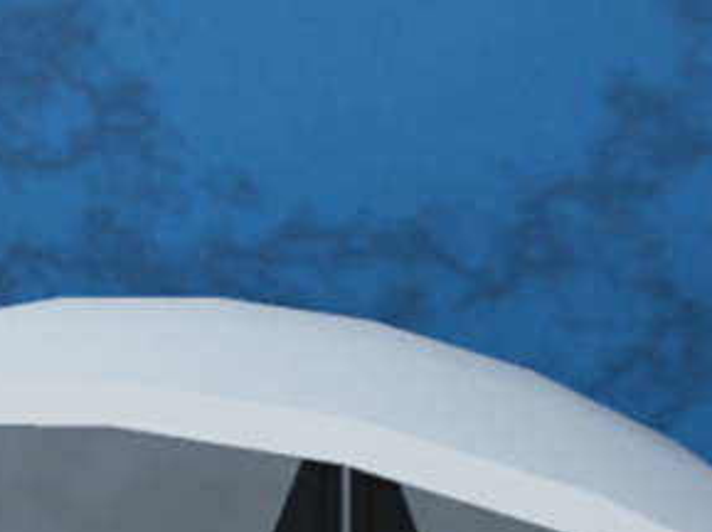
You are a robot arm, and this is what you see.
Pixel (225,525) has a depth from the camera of 13.0 cm.
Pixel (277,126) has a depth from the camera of 11.0 cm.
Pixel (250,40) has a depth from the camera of 10.6 cm.
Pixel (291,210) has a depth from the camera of 11.5 cm.
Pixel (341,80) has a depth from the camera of 10.7 cm.
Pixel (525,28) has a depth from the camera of 10.3 cm.
